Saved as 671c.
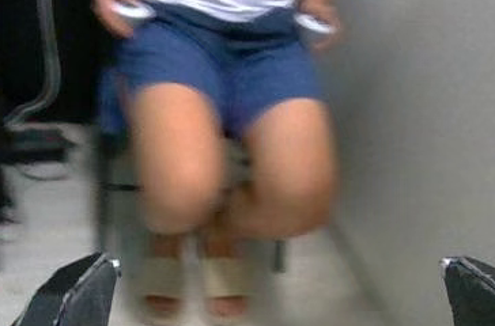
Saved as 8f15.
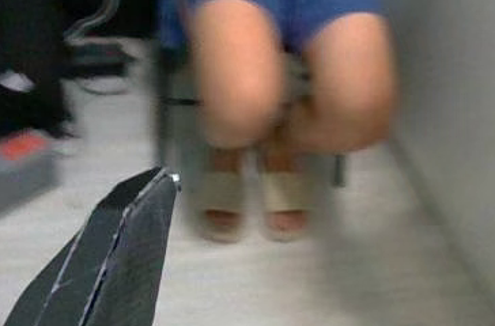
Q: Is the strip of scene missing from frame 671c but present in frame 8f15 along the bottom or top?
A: bottom
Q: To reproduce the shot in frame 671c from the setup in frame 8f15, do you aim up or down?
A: up
